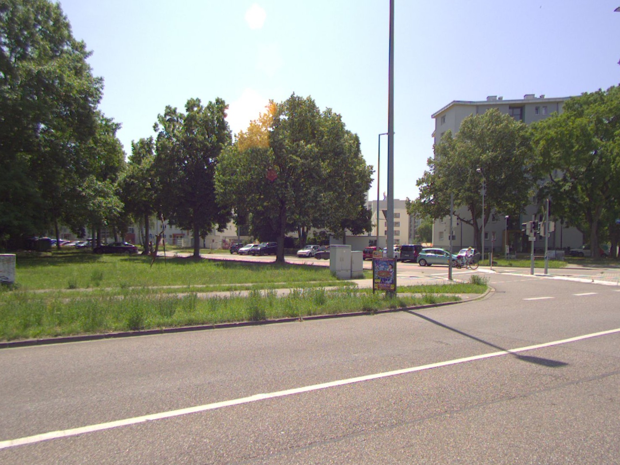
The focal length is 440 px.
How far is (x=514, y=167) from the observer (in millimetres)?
60086

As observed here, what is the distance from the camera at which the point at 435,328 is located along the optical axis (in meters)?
8.41

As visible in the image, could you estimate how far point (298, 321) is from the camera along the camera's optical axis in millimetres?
8909

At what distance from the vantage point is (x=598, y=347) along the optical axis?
7.01 metres

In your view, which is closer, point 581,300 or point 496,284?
point 581,300

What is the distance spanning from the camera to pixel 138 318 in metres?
7.71

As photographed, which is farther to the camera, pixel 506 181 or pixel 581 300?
pixel 506 181

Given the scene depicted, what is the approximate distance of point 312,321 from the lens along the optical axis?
9.14 m

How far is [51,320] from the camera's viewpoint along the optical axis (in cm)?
743

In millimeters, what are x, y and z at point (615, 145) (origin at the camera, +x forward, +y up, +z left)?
(42800, 7586, -27675)

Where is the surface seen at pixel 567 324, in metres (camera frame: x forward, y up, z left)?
(8.77, -1.71, -4.89)

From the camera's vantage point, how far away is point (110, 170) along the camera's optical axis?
164ft

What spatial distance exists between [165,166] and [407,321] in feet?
99.9

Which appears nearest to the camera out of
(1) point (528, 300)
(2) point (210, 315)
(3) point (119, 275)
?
(2) point (210, 315)

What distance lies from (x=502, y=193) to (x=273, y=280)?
1671 inches

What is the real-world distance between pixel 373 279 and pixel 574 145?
41262mm

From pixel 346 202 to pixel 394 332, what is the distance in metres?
23.3

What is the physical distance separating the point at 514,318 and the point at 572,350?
2.84 metres

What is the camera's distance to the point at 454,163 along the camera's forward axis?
58.9 meters

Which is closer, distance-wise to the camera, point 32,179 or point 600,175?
point 32,179

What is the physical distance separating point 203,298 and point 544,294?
10874 millimetres

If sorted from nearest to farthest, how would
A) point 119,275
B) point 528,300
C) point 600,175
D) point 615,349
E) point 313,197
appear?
point 615,349 < point 528,300 < point 119,275 < point 313,197 < point 600,175

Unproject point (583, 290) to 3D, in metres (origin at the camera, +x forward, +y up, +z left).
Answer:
(16.20, -1.96, -9.54)
